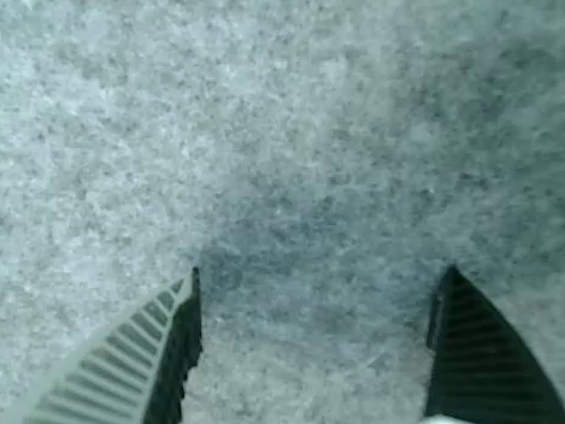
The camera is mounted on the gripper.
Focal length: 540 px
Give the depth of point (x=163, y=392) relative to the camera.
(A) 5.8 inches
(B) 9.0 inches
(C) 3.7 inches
(C)
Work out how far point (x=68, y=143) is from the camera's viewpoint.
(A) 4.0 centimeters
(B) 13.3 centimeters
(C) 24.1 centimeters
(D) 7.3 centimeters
(B)
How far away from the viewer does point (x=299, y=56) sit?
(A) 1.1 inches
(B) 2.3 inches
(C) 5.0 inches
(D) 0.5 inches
(C)
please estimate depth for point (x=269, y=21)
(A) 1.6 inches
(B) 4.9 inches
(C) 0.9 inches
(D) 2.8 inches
(B)
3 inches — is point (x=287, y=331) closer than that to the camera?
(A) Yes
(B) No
(B)
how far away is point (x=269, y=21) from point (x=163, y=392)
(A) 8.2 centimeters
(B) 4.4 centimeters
(A)
